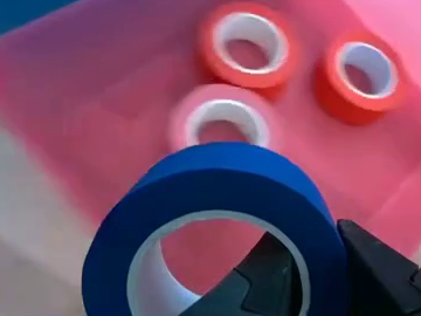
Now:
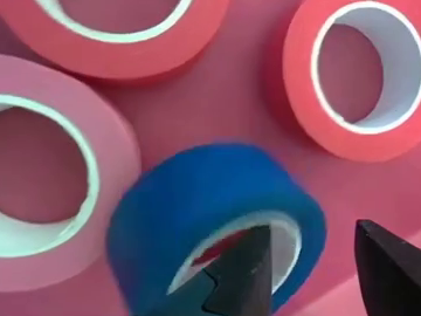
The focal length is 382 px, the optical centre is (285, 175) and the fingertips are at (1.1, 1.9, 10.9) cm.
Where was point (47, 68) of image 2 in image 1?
[233, 86]
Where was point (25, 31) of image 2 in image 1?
[220, 71]
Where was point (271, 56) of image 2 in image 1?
[317, 76]
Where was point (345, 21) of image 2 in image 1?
[349, 61]
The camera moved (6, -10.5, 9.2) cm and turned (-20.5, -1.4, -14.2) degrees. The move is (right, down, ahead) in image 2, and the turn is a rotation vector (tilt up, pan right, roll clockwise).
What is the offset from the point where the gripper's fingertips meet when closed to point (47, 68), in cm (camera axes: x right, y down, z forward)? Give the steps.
In image 1: (233, 86)
Lens distortion: small
Without the rotation = (233, 86) rotated by (20.5, 1.4, 14.2) degrees = (281, -89)
Shift in x = 281 - 47 = 234 px
Pixels from centre = 281 - 285 = -4 px
Depth = (focal length · move right - pixels from centre · move ahead) / shift = (382 · 6 - (-4) · 9.2) / 234 = (2292 - (-36.8)) / 234 = 2328.8 / 234 = 10.0 cm
Right of the camera = (x - centre x) · depth / focal length = (47 - 285) · 10.0 / 382 = -6.2 cm
Down from the camera = (y - centre y) · depth / focal length = (68 - 175) · 10.0 / 382 = -2.8 cm
From the fingertips = (right, down, depth) - fingertips = (-6.2, -2.8, 10.0) - (1.1, 1.9, 10.9) = (-7.3, -4.7, -0.9) cm
Between the fingers? no
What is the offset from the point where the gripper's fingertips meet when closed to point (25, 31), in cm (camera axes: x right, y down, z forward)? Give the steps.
In image 1: (220, 71)
Lens distortion: small
Without the rotation = (220, 71) rotated by (20.5, 1.4, 14.2) degrees = (270, -113)
Shift in x = 270 - 25 = 245 px
Pixels from centre = 270 - 285 = -15 px
Depth = (focal length · move right - pixels from centre · move ahead) / shift = (382 · 6 - (-15) · 9.2) / 245 = (2292 - (-138)) / 245 = 2430 / 245 = 9.9 cm
Right of the camera = (x - centre x) · depth / focal length = (25 - 285) · 9.9 / 382 = -6.7 cm
Down from the camera = (y - centre y) · depth / focal length = (31 - 175) · 9.9 / 382 = -3.7 cm
From the fingertips = (right, down, depth) - fingertips = (-6.7, -3.7, 9.9) - (1.1, 1.9, 10.9) = (-7.8, -5.6, -1.0) cm
Between the fingers? no
